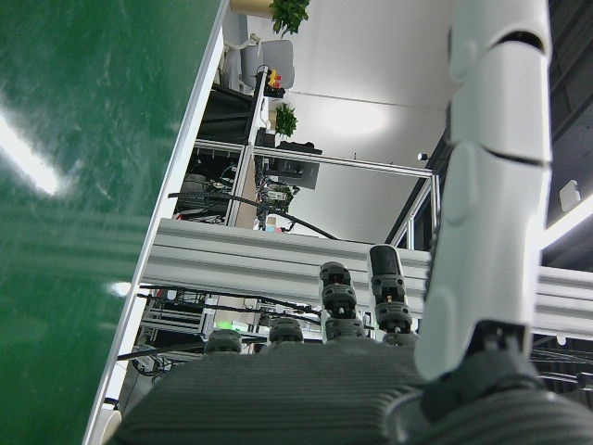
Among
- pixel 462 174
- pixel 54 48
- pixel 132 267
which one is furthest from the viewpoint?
pixel 132 267

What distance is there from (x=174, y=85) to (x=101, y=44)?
11.8 centimetres

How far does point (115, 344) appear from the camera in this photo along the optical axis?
0.861 feet

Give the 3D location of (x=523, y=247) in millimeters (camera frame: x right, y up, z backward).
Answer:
(56, -6, -108)

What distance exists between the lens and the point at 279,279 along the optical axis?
0.41 m

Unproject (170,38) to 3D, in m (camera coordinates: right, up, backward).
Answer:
(-0.082, 0.121, -0.278)

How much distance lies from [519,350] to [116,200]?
205 millimetres

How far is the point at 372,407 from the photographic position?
0.09 metres

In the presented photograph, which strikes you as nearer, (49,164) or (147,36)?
(49,164)

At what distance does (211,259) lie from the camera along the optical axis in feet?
1.34

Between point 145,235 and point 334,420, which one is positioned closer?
point 334,420

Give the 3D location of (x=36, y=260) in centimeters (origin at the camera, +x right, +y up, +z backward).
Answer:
(-10.0, -1.3, -16.5)

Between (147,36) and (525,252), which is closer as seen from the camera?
(525,252)

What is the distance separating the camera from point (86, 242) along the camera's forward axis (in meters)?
0.21

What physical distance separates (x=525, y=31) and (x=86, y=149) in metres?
0.17

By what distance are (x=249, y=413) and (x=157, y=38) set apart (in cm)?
22.9

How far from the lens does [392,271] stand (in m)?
0.26

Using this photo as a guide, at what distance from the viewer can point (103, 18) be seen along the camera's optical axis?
18.4cm

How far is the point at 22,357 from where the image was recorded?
0.17 m

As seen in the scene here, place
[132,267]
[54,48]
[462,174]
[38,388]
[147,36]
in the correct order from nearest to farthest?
[462,174] → [54,48] → [38,388] → [147,36] → [132,267]

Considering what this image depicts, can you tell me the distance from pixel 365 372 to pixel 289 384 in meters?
0.02

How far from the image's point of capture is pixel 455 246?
102 millimetres

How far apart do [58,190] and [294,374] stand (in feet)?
0.42
